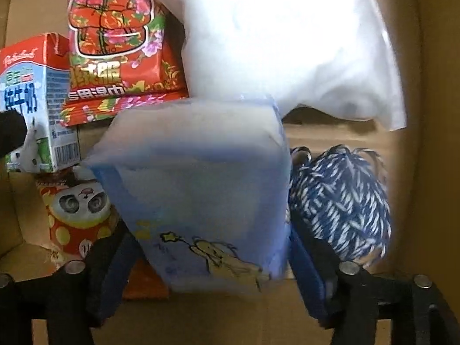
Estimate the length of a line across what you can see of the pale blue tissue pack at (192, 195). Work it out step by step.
Actual size ≈ 5.5 cm
Edges: (107, 194), (287, 197)
Size in the image = √((287 - 107)² + (197 - 194)²) = 180 px
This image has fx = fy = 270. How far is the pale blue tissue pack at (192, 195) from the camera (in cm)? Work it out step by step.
Distance = focal length × actual size / size in the image = 270 × 5.5 / 180 = 8.2 cm
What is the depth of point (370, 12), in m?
0.09
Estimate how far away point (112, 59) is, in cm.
12.2
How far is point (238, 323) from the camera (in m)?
0.13
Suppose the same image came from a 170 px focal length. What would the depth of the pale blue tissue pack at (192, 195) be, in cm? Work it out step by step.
Distance = focal length × actual size / size in the image = 170 × 5.5 / 180 = 5.2 cm
